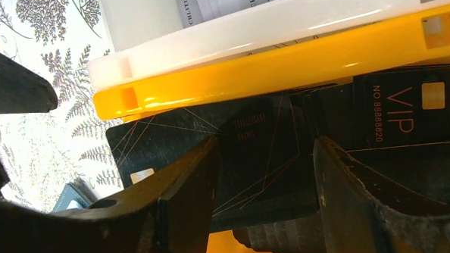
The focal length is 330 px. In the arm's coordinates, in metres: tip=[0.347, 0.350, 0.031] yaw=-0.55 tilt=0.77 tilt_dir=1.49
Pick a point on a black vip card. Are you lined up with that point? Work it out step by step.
Black vip card: at (266, 192)
Going straight down, the gripper lands at: (266, 141)
Gap right in the picture ≈ 0.005 m
Gap up in the picture ≈ -0.018 m
Picture right, in the arm's axes = (cos(yaw), sin(yaw)) = (cos(-0.55), sin(-0.55)) = (0.853, -0.523)
Picture up, in the arm's axes = (-sin(yaw), cos(yaw)) = (0.523, 0.853)
Move = gap right × picture right + gap up × picture up = 0.005 × (0.853, -0.523) + (-0.018) × (0.523, 0.853) = (-0.005, -0.018) m
Target = tip + move = (0.347, 0.350) + (-0.005, -0.018) = (0.342, 0.332) m
Length of the move = √((-0.005)² + (-0.018)²) = 0.019 m
Lined up (within 0.02 m)? 0.019 < 0.02, so yes
